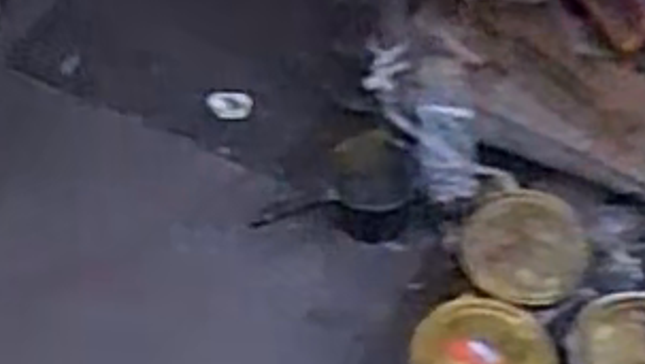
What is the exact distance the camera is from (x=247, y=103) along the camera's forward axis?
1948 millimetres

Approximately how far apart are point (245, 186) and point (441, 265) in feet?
1.201

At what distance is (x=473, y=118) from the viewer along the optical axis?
5.755 ft

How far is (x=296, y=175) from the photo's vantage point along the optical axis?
6.139 feet

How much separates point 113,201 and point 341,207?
1.381 feet

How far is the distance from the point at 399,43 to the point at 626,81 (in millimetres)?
314

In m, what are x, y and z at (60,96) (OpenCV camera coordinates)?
(-0.432, -0.140, 2.079)

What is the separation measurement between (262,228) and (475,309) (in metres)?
0.501

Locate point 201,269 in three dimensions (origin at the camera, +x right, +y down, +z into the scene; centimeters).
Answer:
(-18.6, 13.4, 191.1)

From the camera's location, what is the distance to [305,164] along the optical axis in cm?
187.5

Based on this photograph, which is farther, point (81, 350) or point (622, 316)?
point (81, 350)

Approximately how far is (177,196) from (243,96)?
18.9 cm

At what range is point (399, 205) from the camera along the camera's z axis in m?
1.797

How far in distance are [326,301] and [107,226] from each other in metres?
0.446

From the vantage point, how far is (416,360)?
1428 millimetres

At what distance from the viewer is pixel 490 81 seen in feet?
5.805

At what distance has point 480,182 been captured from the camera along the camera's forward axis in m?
1.764

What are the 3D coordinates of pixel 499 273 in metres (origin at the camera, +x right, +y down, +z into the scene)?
(0.215, 0.112, 1.518)

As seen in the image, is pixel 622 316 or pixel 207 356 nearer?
pixel 622 316

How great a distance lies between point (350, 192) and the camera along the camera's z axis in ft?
5.975
